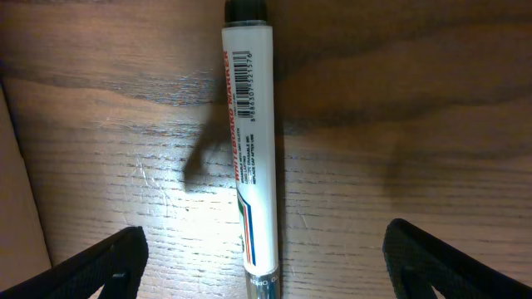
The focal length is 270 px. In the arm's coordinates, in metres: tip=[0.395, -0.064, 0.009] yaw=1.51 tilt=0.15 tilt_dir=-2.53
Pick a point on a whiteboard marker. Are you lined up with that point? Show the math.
Whiteboard marker: at (246, 32)
Spot straight below the gripper: (264, 234)
Offset right in the image ≈ -0.006 m
Offset up in the image ≈ 0.071 m
Image right, in the arm's axes = (cos(yaw), sin(yaw)) = (cos(1.51), sin(1.51)) = (0.061, 0.998)
Image up, in the arm's axes = (-sin(yaw), cos(yaw)) = (-0.998, 0.061)
Move = offset right · image right + offset up · image up = -0.006 · (0.061, 0.998) + 0.071 · (-0.998, 0.061) = (-0.071, -0.002) m
Target = tip + move = (0.395, -0.064) + (-0.071, -0.002) = (0.324, -0.066) m
Length of the move = √((-0.071)² + (-0.002)²) = 0.071 m
Lined up (within 0.02 m)? 0.071 ≥ 0.02, so no
